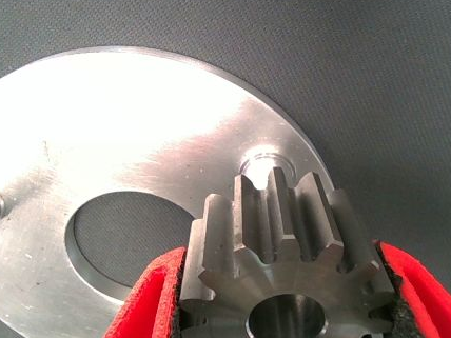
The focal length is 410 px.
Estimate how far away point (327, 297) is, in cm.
7.6
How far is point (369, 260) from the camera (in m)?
0.074
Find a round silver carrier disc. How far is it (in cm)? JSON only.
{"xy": [79, 126], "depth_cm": 11.7}
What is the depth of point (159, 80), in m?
0.110
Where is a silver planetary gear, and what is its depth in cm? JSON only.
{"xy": [286, 285], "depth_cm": 7.5}
